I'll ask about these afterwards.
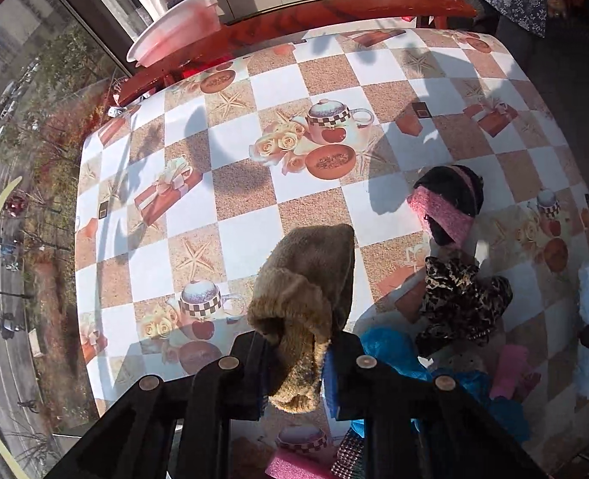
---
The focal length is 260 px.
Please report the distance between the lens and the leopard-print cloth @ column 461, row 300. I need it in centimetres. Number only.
19.2
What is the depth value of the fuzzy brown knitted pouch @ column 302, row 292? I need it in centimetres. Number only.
8.6
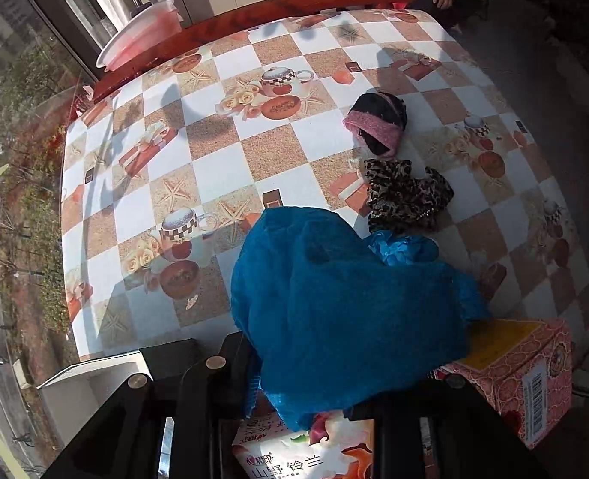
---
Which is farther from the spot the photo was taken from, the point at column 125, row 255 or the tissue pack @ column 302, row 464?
point at column 125, row 255
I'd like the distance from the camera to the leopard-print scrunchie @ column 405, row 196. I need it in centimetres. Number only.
25.1
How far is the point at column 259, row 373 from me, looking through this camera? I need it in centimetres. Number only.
8.0
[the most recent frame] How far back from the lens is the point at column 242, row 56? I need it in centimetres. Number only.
33.6
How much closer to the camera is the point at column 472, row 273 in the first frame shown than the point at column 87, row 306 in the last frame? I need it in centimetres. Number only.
8.2
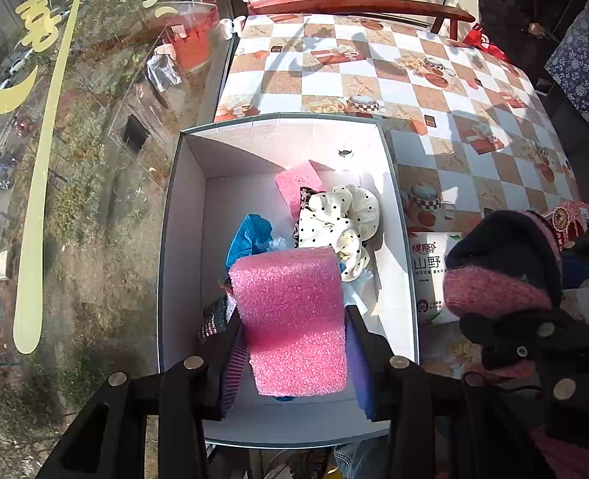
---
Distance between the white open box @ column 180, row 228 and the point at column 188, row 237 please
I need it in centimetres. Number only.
2.3
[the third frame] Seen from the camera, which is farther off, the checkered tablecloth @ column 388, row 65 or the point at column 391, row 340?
checkered tablecloth @ column 388, row 65
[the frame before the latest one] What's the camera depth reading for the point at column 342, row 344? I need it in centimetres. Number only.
6.3
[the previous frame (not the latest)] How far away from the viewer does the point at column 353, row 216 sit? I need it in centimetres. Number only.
27.1
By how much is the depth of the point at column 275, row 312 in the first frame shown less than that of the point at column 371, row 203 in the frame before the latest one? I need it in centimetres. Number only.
18.3
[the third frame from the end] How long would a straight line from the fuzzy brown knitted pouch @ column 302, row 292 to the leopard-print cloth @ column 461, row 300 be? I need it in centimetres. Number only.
18.1
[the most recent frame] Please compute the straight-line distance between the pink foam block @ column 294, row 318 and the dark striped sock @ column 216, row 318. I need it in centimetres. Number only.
12.8
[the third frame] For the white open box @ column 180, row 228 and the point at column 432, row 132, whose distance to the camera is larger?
point at column 432, row 132
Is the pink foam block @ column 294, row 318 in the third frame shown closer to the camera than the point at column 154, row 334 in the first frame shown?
Yes.
